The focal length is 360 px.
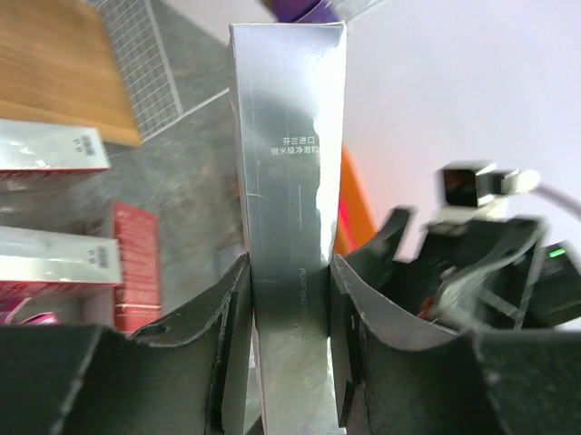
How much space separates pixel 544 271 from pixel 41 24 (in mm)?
549

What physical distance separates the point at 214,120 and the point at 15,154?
0.43m

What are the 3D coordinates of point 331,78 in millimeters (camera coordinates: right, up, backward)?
(11, 43, -108)

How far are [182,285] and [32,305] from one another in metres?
0.18

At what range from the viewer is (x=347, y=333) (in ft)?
0.28

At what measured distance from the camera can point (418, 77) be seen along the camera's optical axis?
2.443ft

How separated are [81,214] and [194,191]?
19.5 centimetres

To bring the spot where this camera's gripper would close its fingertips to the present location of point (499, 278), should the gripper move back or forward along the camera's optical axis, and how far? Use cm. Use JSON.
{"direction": "forward", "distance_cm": 10.8}

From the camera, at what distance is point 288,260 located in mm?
126

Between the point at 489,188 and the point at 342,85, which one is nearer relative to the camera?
the point at 342,85

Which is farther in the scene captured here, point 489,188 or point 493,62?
point 493,62

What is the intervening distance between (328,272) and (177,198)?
0.41 m

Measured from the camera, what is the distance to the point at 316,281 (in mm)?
129

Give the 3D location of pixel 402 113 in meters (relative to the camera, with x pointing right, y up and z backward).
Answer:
(0.230, 0.226, -0.763)

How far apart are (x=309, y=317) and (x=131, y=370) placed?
9.7 cm

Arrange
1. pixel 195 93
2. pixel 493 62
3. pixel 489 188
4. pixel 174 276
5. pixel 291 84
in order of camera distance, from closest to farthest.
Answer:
pixel 291 84, pixel 489 188, pixel 174 276, pixel 195 93, pixel 493 62

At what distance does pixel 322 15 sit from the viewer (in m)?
0.28

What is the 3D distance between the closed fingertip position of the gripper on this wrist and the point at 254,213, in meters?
0.04

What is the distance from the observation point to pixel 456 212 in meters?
0.34

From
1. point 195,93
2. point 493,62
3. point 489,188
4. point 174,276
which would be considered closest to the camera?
point 489,188

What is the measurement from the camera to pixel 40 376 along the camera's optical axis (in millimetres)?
32

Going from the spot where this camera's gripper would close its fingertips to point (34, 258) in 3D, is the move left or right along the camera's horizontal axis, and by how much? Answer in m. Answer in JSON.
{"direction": "left", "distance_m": 0.176}

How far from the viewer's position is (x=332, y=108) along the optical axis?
11.1 centimetres

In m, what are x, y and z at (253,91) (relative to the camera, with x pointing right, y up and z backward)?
(-0.013, 0.039, -0.108)

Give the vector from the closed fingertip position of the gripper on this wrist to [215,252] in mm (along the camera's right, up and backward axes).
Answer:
(-116, -31, -376)

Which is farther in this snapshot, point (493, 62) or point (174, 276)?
point (493, 62)

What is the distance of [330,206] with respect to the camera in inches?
4.77
